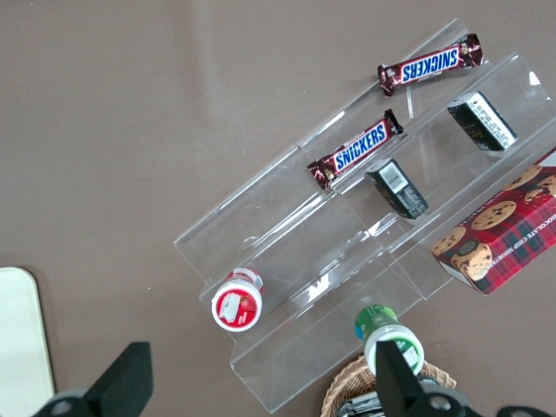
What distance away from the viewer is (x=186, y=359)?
0.615 metres

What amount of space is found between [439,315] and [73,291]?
0.560 meters

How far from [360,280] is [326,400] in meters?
0.209

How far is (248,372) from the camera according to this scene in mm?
506

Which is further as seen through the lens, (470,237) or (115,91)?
(115,91)

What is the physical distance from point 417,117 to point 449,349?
0.361m

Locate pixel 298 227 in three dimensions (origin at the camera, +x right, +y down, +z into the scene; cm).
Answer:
(3.1, 2.8, 58.8)

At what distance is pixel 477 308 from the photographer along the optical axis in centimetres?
59.9

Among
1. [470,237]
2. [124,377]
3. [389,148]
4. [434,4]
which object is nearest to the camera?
[124,377]

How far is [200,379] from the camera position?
24.34 inches

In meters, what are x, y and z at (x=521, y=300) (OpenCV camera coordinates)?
(0.375, 0.142, 0.595)

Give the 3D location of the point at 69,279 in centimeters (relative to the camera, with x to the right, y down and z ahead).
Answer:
(-31.3, 10.8, 60.8)

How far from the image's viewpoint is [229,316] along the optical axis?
1.410 ft

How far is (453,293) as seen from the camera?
1.958 ft

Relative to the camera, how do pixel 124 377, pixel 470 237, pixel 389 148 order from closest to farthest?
pixel 124 377 → pixel 470 237 → pixel 389 148

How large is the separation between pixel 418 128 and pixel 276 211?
9.22 inches

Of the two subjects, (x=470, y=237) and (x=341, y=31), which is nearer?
(x=470, y=237)

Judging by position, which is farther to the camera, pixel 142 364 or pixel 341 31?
pixel 341 31

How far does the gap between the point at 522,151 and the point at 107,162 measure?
0.576 m

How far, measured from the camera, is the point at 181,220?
59.5cm

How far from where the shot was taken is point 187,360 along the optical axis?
615 millimetres

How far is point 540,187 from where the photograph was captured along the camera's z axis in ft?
1.234

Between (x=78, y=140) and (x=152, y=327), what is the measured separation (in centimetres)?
29.9
